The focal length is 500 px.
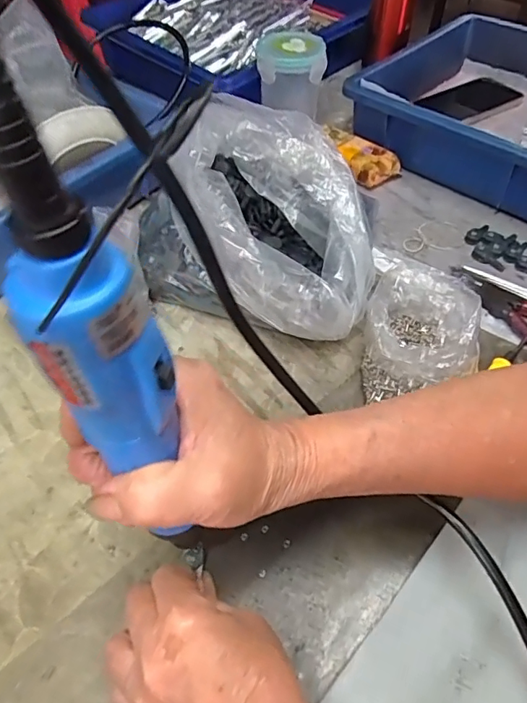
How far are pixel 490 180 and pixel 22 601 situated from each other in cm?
53.1

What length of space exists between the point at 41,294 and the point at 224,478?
0.104m

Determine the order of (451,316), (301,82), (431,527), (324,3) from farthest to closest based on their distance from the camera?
(324,3) > (301,82) > (451,316) > (431,527)

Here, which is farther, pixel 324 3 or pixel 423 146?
pixel 324 3

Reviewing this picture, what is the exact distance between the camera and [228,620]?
0.792 ft

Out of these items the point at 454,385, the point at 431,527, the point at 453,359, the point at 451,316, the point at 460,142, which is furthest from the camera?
the point at 460,142

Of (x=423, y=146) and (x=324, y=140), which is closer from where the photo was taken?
(x=324, y=140)

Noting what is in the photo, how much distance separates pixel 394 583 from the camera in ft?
1.000

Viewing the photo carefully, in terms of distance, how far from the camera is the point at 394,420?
0.831 feet

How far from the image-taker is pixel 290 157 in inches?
16.03

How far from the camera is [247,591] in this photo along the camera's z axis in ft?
0.995

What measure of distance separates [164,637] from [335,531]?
131 millimetres

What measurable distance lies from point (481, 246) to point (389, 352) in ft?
0.665

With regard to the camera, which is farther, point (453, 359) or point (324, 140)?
point (324, 140)

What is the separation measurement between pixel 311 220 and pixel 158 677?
1.212ft

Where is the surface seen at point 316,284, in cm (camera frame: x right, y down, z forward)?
(4.1, -5.1, 38.0)

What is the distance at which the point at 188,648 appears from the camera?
0.745ft

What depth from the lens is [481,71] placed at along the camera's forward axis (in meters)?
0.686

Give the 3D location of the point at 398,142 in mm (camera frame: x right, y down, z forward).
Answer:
(149, -231, 552)

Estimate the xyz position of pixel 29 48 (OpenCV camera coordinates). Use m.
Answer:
(-0.220, -0.285, 0.469)

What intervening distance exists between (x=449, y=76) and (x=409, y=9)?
0.119 meters

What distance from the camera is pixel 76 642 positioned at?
28.8cm

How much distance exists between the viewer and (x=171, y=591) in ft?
0.814
